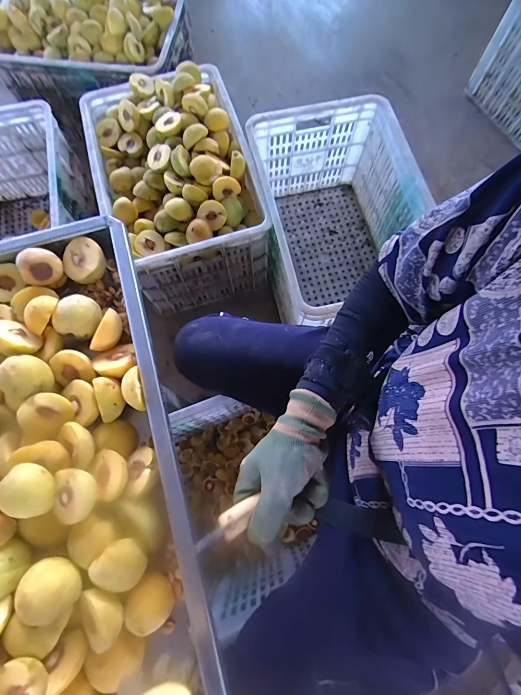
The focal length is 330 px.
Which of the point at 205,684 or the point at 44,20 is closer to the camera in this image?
the point at 205,684

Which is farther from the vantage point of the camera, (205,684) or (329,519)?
(329,519)

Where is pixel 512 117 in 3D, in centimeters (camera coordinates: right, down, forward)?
(79.5, -72.4, 103.8)

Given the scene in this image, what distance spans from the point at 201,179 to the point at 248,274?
9.68 inches

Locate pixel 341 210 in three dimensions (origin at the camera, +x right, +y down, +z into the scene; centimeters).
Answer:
(24.6, -41.7, 100.2)

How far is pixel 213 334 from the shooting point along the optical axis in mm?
479

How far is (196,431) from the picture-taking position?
2.652 ft

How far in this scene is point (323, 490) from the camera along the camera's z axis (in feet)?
1.065

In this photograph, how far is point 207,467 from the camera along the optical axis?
0.787m

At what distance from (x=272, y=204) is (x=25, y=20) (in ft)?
2.765

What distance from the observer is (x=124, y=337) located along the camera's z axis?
1.608 feet

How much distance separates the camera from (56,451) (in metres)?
0.397

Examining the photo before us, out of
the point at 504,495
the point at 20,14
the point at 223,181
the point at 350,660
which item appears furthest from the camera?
the point at 20,14

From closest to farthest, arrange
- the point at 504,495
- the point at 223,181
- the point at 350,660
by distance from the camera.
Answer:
the point at 504,495, the point at 350,660, the point at 223,181

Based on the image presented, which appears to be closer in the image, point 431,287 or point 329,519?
point 431,287

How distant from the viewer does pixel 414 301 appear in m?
0.328

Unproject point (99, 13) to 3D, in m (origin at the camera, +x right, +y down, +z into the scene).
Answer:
(-0.417, -0.861, 0.850)

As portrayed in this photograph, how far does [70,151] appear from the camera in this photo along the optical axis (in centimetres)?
87.8

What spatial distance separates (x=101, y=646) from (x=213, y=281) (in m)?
0.705

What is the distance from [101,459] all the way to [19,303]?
26.0 cm

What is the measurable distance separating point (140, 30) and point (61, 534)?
44.60 inches

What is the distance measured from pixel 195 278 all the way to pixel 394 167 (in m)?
0.547

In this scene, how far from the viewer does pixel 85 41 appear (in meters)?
0.845
